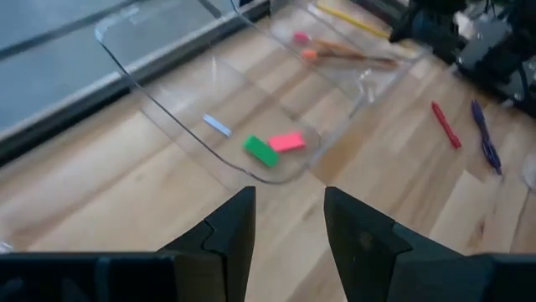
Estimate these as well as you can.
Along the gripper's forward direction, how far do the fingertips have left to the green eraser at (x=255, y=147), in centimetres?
23.2 cm

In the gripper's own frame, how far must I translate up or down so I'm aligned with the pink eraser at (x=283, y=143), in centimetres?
down 5.3 cm

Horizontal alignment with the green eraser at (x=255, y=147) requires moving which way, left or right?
left

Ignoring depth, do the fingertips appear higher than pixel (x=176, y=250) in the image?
yes

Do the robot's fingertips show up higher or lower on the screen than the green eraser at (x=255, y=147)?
lower

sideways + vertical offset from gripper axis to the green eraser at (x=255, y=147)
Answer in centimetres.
left 2.9 cm and down 5.6 cm

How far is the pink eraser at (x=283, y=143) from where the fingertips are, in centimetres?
24.9 cm

